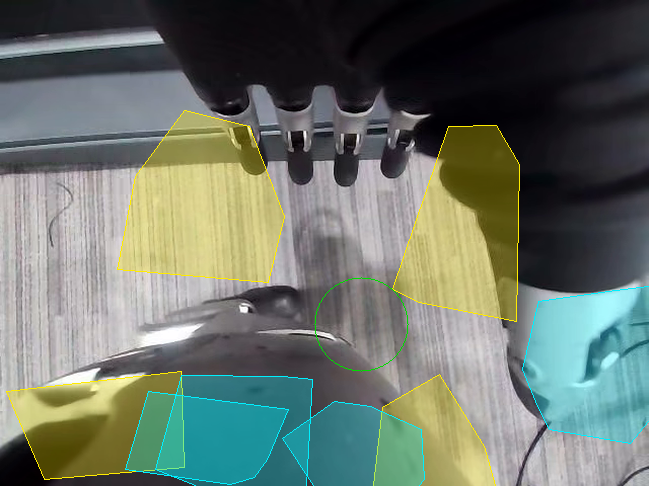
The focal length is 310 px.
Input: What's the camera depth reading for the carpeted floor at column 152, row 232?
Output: 58.7 centimeters
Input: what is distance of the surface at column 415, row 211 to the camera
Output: 64.3 centimeters
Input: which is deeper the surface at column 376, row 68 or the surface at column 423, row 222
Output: The surface at column 423, row 222
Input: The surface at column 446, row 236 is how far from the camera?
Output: 64.3 centimeters
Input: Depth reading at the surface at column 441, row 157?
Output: 8.1 centimeters
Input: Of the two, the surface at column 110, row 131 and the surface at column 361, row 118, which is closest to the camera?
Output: The surface at column 361, row 118
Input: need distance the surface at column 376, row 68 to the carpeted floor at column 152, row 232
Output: 62.9 centimeters
